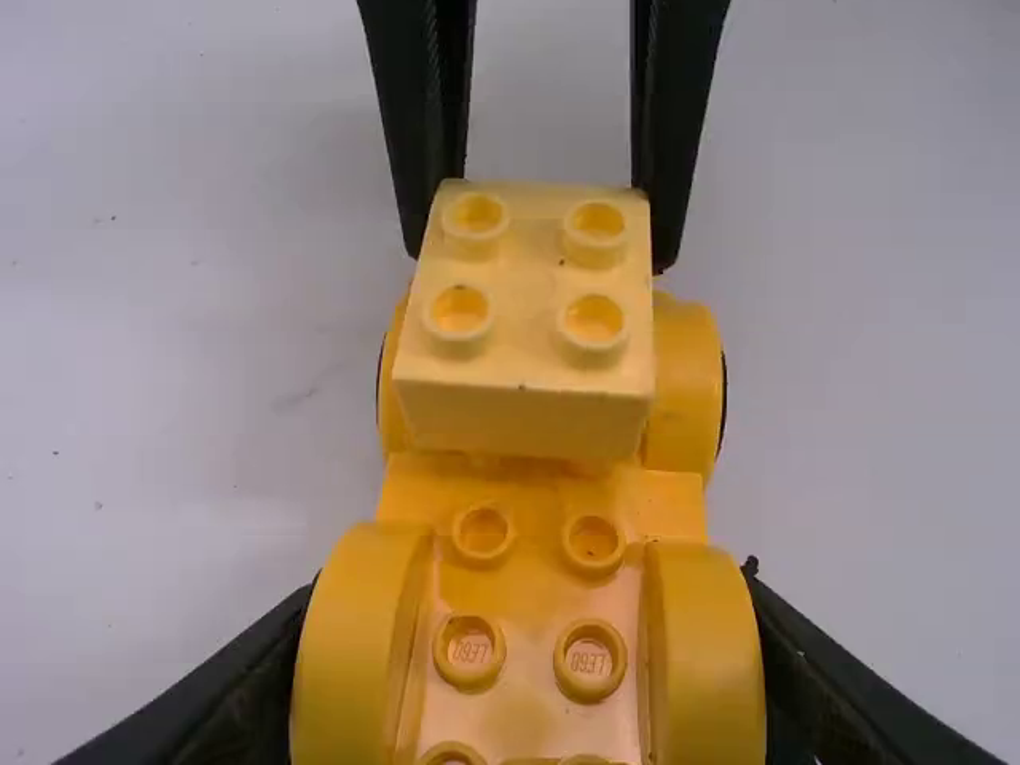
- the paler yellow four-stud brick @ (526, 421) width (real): 3.2cm.
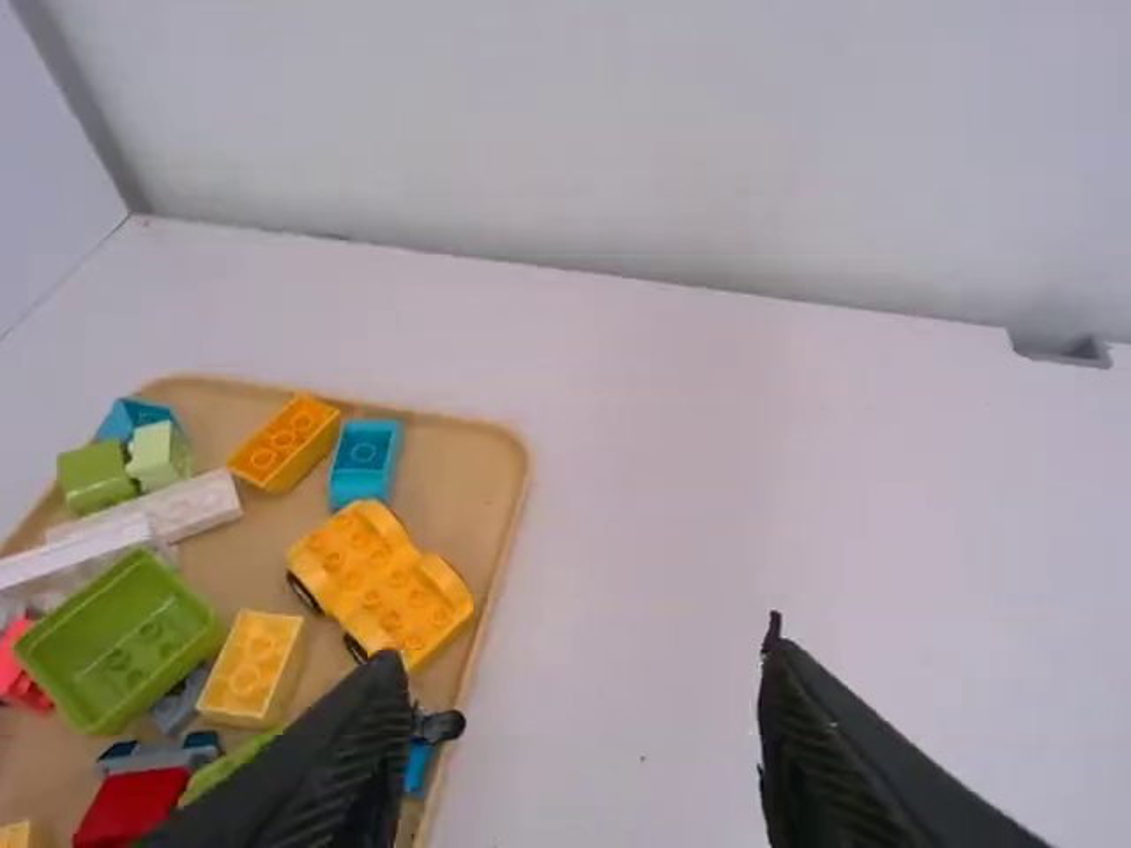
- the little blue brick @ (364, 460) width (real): 3.8cm.
